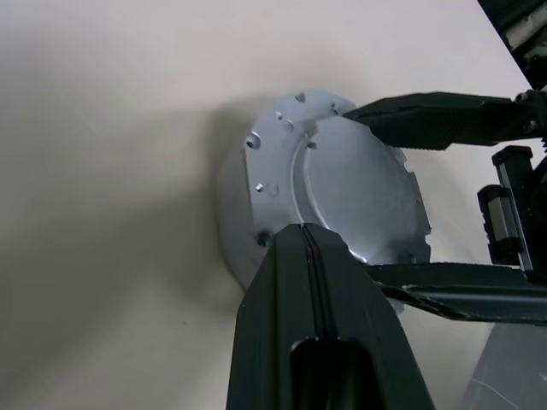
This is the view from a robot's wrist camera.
camera depth of pixel <108, 395> = 3.7 in
pixel <262, 140> camera range = 4.7 in
pixel <215, 207> distance from viewpoint = 5.2 in
direct distance pixel <455, 130>–pixel <215, 207> = 4.2 in
measured depth of pixel <455, 130> = 5.6 in
camera depth of pixel <79, 338> = 3.8 in
